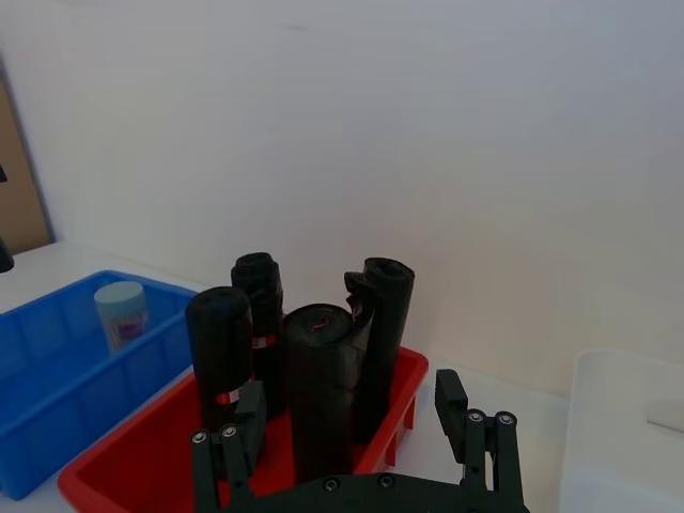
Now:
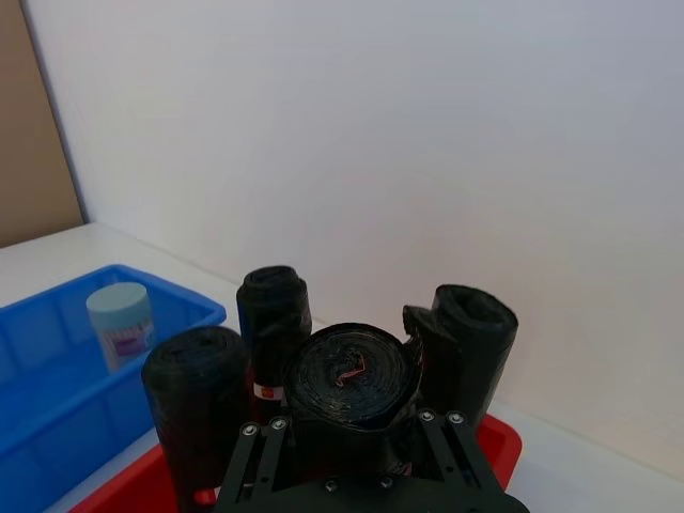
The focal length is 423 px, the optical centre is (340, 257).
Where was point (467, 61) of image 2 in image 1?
[380, 109]
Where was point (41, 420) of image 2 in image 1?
[82, 378]
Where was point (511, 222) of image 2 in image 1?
[418, 219]
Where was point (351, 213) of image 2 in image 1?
[303, 218]
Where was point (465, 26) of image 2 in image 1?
[377, 85]
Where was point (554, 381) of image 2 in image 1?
[456, 331]
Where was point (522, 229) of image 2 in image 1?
[425, 223]
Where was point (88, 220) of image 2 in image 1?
[55, 239]
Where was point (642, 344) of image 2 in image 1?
[506, 296]
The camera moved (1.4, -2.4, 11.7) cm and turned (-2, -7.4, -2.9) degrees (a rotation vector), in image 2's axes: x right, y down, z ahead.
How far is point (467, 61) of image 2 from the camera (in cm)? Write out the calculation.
In image 1: (380, 109)
Lens distortion: small
With the camera's turn undone = (380, 109) rotated by (2, 7.4, 2.9) degrees = (445, 92)
Parallax in y = 92 - 61 = 31 px
Pixels from centre = 92 - 257 = -165 px
Depth = (focal length * move down - pixels from centre * move ahead) / parallax = (423 * (-2.4) - (-165) * 11.7) / 31 = (-1015.2 - (-1930.5)) / 31 = 915.3 / 31 = 29.5 cm
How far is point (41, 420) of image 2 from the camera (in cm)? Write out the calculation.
In image 1: (82, 378)
Lens distortion: small
With the camera's turn undone = (82, 378) rotated by (2, 7.4, 2.9) degrees = (149, 344)
Parallax in x = 149 - 41 = 108 px
Pixels from centre = 149 - 340 = -191 px
Depth = (focal length * move right - pixels from centre * move ahead) / parallax = (423 * 1.4 - (-191) * 11.7) / 108 = (592.2 - (-2234.7)) / 108 = 2826.9 / 108 = 26.2 cm
